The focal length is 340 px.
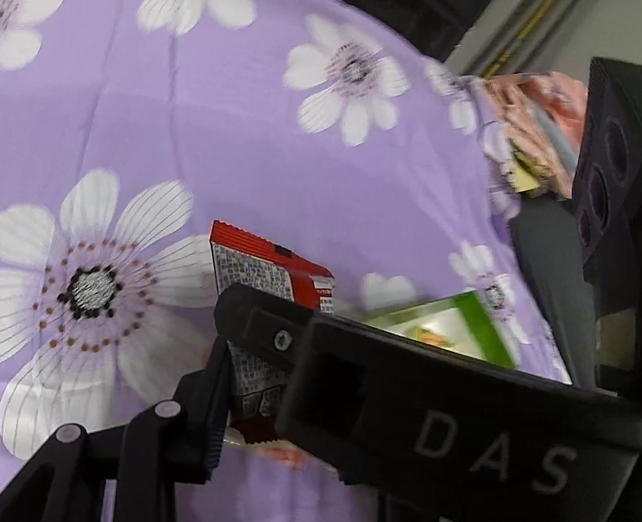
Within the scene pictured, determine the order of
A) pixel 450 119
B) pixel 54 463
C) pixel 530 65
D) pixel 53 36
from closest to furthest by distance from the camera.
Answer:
pixel 54 463
pixel 53 36
pixel 450 119
pixel 530 65

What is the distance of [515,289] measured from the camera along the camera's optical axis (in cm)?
61.3

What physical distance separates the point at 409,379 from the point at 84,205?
304 mm

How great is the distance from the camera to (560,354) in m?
0.653

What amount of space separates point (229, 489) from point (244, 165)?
0.334 metres

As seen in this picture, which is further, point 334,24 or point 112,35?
point 334,24

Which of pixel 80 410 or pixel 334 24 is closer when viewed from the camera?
pixel 80 410

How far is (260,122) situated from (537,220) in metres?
0.752

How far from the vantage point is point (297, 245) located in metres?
0.353

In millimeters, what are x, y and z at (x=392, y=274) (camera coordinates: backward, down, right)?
(-413, 16, 89)

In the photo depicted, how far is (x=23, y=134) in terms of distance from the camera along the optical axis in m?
0.233

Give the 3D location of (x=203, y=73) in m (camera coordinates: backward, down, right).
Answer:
(-0.380, -0.252, -0.150)

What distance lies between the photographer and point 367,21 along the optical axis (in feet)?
1.774

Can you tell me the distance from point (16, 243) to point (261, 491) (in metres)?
0.267

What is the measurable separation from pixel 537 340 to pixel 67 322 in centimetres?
73.1

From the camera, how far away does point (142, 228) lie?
264mm

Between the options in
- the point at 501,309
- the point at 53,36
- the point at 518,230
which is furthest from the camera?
the point at 518,230

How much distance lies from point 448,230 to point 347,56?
346 mm

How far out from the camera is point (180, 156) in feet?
1.099

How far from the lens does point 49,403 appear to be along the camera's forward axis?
147 mm

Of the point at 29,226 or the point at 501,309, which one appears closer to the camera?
the point at 29,226

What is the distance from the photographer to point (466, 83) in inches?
25.98

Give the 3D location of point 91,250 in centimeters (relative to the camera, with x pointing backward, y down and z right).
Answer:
(-22.5, -0.9, -18.4)
